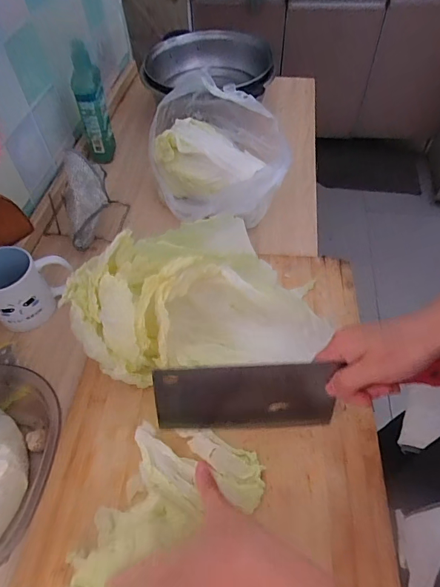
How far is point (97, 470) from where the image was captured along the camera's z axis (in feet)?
1.384

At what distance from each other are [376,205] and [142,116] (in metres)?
1.178

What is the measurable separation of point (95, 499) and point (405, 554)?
11.86 inches

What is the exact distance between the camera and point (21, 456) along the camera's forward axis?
1.404ft

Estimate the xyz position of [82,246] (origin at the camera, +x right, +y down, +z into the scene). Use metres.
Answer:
(-0.234, -0.080, 0.655)

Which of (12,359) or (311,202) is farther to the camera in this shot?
(311,202)

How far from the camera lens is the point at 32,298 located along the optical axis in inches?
20.53

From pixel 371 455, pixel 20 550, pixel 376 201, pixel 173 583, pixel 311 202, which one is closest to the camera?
pixel 173 583

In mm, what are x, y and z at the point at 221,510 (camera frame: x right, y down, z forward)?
(1, 185, 327)

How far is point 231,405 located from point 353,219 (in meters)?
1.586

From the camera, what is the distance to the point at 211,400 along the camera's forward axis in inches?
13.75

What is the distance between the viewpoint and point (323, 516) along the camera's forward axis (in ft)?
1.275

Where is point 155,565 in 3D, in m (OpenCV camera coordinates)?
(-0.054, 0.227, 0.321)

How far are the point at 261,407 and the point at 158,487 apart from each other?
145 mm

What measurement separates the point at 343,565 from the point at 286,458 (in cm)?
10.5

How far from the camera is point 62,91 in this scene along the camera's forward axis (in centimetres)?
69.5

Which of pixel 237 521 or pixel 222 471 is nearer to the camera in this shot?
pixel 237 521

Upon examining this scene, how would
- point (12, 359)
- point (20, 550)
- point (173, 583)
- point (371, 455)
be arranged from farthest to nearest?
point (12, 359), point (371, 455), point (20, 550), point (173, 583)

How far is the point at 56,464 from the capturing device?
43.1 cm

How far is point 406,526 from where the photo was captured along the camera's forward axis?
34.4cm

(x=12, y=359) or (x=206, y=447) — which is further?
(x=12, y=359)

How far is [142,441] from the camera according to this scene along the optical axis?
41.3cm

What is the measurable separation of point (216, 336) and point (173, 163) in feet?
1.073
